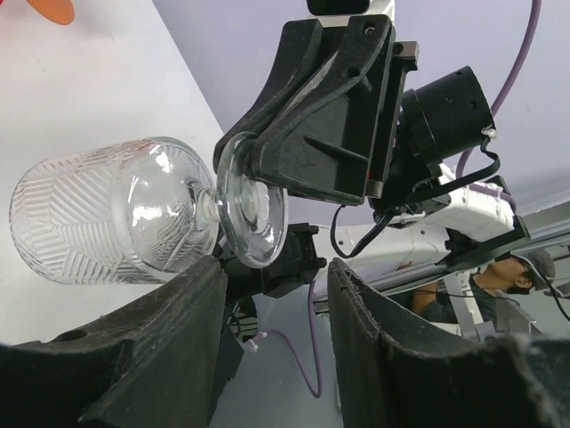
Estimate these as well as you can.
Find the real distance, not the image one, between the spot at (456, 242) and the spot at (284, 168). In cm, please. Just the number.
42.5
Which is the far one, the spot at (544, 54) or the spot at (491, 333)?
spot at (491, 333)
Depth reading at the spot at (204, 308), in cm? Just the number.
11.6
From where this photo was taken, how far away is the spot at (155, 86), in cm? Just the number.
59.4
I need to know: is the spot at (456, 242) nearer the camera than the spot at (132, 149) is?
nope
